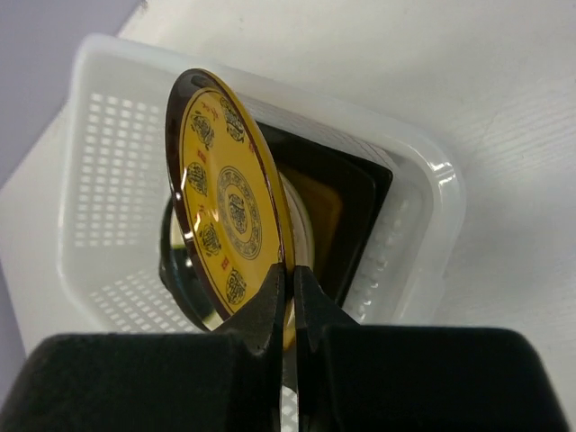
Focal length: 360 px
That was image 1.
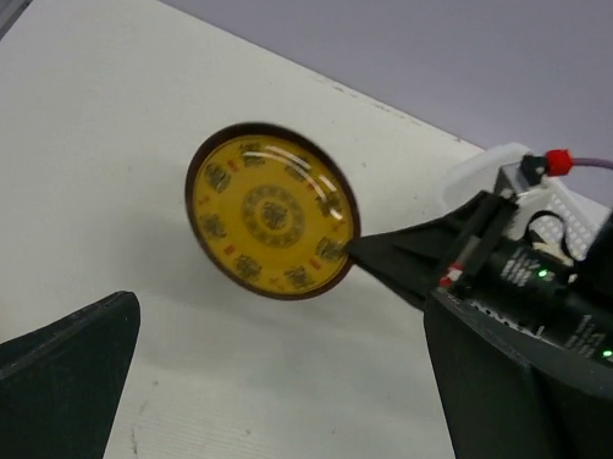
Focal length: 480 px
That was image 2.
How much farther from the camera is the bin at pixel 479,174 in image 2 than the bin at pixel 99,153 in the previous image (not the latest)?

26.9 cm

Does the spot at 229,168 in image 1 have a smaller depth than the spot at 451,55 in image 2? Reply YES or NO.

YES

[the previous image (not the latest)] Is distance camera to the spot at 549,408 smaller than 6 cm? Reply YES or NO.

YES

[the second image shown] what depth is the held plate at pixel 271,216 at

37.5 cm

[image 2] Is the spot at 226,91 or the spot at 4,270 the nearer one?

The spot at 4,270

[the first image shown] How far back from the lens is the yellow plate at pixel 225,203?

21.2 cm

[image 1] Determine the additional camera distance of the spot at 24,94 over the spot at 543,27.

27.3 cm

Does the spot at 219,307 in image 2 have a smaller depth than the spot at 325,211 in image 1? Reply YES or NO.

NO

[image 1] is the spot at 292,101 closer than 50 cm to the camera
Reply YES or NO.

YES

